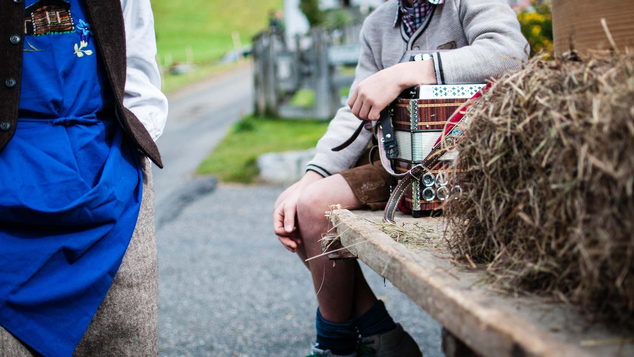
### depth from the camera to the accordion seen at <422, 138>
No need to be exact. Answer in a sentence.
In this image, the depth of the accordion seen at <422, 138> is roughly 1.9 meters.

